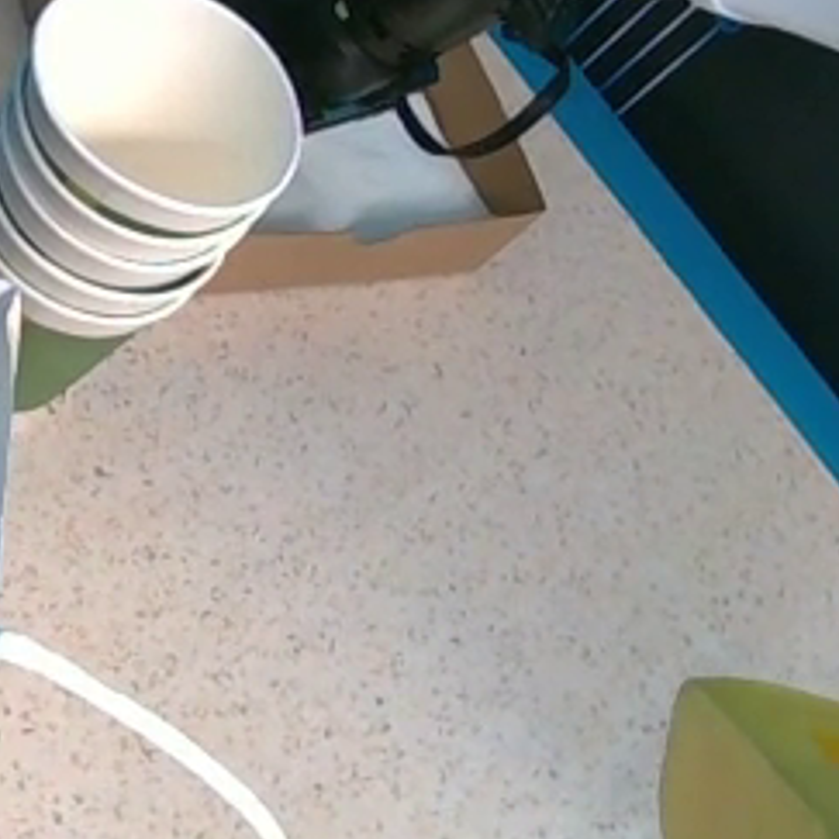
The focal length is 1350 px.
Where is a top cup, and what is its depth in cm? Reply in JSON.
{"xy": [160, 98], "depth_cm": 43.0}
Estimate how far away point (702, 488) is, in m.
0.688
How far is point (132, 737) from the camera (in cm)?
47.9
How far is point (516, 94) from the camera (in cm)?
78.3
